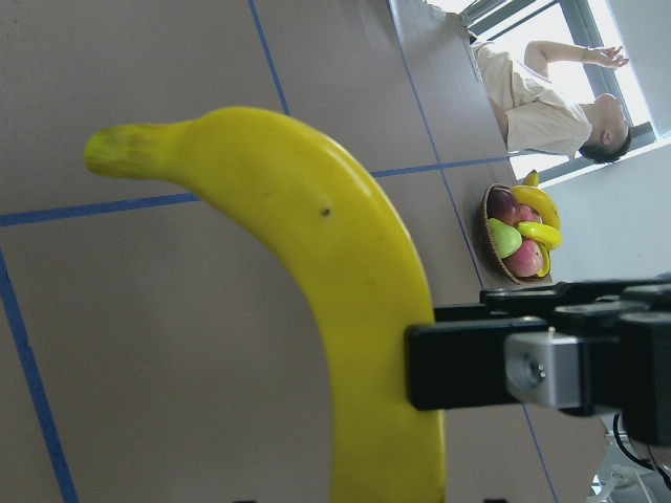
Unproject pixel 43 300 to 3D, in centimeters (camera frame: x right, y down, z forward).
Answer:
(-24.3, 3.9, 40.4)

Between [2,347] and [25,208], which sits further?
[25,208]

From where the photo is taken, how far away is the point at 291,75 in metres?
0.714

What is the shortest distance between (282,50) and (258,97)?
11.1 cm

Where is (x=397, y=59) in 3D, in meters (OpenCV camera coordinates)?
(0.124, -0.387, 0.969)

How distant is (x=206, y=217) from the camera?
543mm

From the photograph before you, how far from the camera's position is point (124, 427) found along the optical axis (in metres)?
0.424

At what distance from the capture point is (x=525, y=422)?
38.11 inches

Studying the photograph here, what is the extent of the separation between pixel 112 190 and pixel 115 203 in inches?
0.54

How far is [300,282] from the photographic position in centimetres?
13.7

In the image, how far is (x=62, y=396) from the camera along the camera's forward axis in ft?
1.298

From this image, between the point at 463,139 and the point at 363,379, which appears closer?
the point at 363,379

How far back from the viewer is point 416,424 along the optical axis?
130 mm

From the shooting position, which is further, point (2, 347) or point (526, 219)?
point (526, 219)

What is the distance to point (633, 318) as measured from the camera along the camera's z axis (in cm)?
11.2

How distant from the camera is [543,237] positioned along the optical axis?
104.9cm

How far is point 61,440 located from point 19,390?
0.170 ft

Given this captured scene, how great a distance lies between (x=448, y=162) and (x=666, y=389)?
951 mm

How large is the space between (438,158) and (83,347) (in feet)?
2.513

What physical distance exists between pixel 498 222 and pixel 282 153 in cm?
94.9

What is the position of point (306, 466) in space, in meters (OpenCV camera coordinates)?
(-0.033, 0.243, 0.554)

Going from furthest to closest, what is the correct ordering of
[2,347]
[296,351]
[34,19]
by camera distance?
[296,351]
[34,19]
[2,347]

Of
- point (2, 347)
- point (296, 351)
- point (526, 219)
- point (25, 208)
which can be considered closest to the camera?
point (2, 347)
